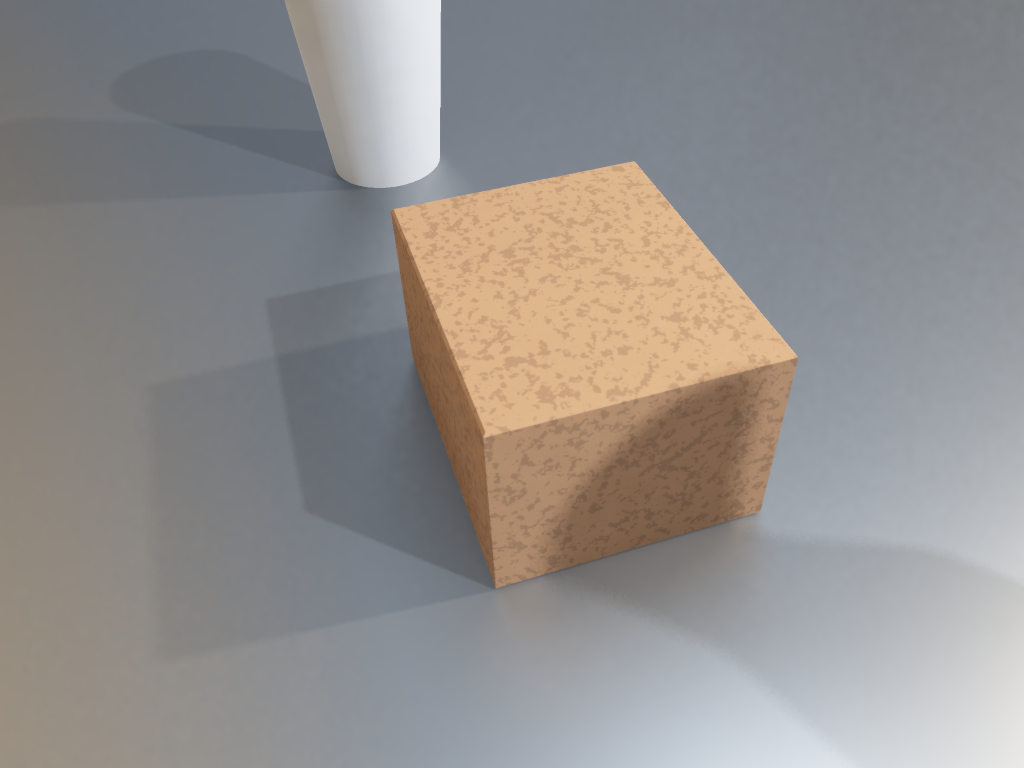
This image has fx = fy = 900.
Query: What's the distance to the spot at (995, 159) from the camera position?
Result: Estimated at 393 millimetres.
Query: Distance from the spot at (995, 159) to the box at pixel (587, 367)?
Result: I'd say 278 millimetres.
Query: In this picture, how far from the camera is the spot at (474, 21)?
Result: It's 524 millimetres away.
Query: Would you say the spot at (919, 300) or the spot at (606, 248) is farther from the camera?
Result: The spot at (919, 300) is the farther one.
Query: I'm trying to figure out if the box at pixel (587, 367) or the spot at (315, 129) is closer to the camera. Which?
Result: The box at pixel (587, 367), it seems.
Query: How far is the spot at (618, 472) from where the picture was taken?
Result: The depth is 225 millimetres.
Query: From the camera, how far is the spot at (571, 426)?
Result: It's about 208 millimetres away.
